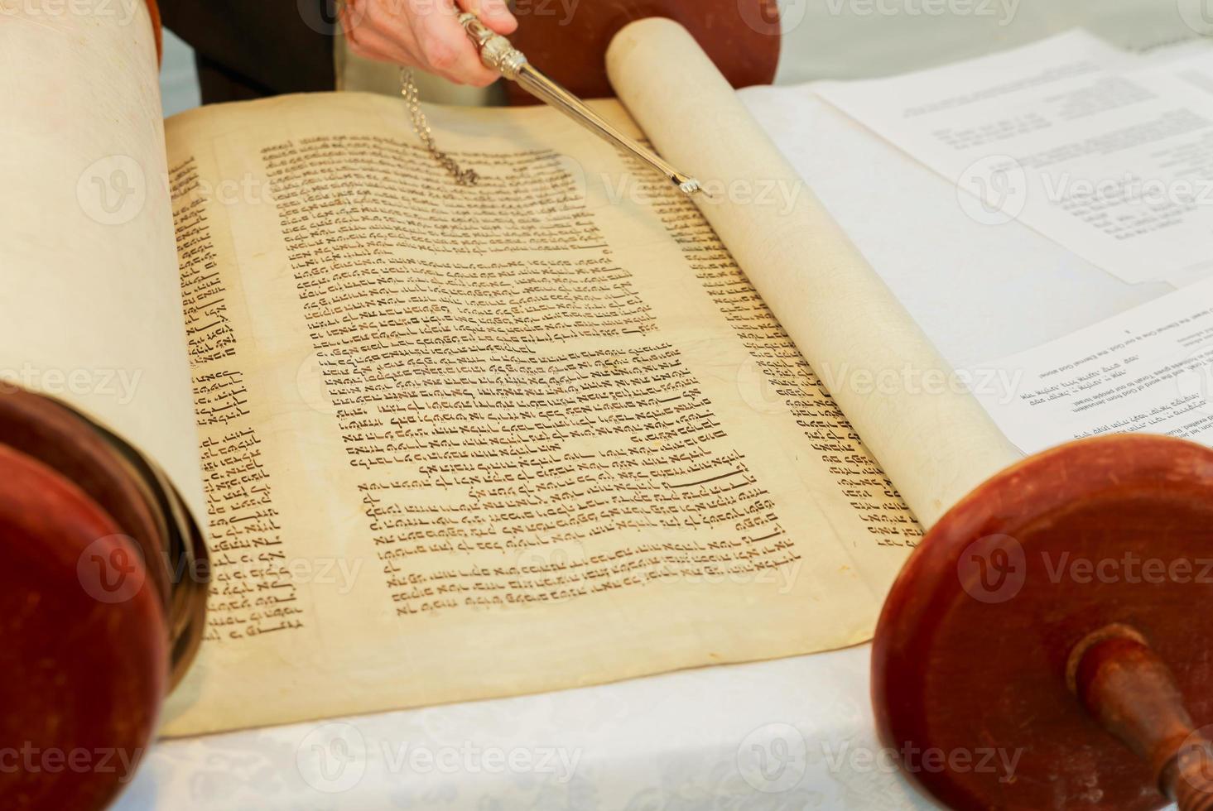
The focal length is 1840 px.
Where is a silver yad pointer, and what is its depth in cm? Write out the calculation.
Pixel: (560, 97)
Edge pixels: (459, 20), (696, 192)
Apparent size = √((696 − 459)² + (192 − 20)²) = 293 px
Actual size ≈ 15.9 cm
Depth = focal length × actual size ÷ apparent size = 1840 × 15.9 ÷ 293 = 99.8 cm
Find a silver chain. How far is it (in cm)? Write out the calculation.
Pixel: (428, 133)
Edge pixels: (401, 68), (464, 184)
Apparent size = √((464 − 401)² + (184 − 68)²) = 132 px
Actual size ≈ 7.6 cm
Depth = focal length × actual size ÷ apparent size = 1840 × 7.6 ÷ 132 = 105.9 cm
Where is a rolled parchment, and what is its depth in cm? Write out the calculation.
Pixel: (811, 273)
Edge pixels: (628, 26), (970, 487)
Apparent size = √((970 − 628)² + (487 − 26)²) = 574 px
Actual size ≈ 28.1 cm
Depth = focal length × actual size ÷ apparent size = 1840 × 28.1 ÷ 574 = 90.1 cm
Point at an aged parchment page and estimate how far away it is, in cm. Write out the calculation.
Pixel: (493, 421)
Edge pixels: (185, 269), (876, 609)
Apparent size = √((876 − 185)² + (609 − 269)²) = 770 px
Actual size ≈ 35.3 cm
Depth = focal length × actual size ÷ apparent size = 1840 × 35.3 ÷ 770 = 84.4 cm
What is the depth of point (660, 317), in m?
0.928
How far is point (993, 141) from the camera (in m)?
1.101
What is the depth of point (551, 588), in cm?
77.1
